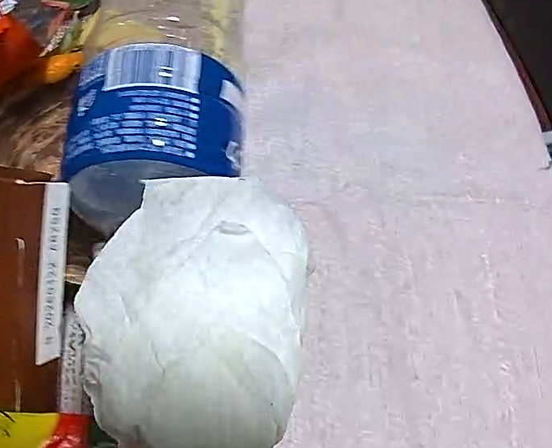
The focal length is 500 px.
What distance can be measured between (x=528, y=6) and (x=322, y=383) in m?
1.002

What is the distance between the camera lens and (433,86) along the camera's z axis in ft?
0.942

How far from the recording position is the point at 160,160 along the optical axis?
14.4 cm

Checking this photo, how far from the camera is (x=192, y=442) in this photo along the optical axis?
82 mm

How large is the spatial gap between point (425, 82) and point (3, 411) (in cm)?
27.9

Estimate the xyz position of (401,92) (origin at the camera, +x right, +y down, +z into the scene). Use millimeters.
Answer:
(74, -78, 280)

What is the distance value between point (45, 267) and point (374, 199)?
0.155 meters

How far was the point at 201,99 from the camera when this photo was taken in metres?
0.155

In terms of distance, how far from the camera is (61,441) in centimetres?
14.0

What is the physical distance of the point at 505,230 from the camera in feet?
0.799

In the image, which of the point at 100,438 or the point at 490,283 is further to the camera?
the point at 490,283

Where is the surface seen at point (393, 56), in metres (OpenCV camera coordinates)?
(0.074, -0.106, 0.295)

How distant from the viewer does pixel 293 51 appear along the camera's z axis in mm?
284

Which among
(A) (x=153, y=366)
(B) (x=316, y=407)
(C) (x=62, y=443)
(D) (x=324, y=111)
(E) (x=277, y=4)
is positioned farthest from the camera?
(E) (x=277, y=4)

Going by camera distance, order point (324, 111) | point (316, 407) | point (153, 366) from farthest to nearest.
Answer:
point (324, 111) → point (316, 407) → point (153, 366)

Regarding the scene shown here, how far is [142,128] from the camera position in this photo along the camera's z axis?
0.471 ft

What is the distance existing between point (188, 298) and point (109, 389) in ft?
0.075

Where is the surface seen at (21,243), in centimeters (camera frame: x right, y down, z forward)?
(-7.7, 0.4, 13.8)

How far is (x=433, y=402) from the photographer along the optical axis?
0.195 m

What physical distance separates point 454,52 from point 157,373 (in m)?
0.303

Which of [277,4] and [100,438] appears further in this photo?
[277,4]

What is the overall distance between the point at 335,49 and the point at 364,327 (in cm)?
17.1

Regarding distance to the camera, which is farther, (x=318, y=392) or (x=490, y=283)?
(x=490, y=283)
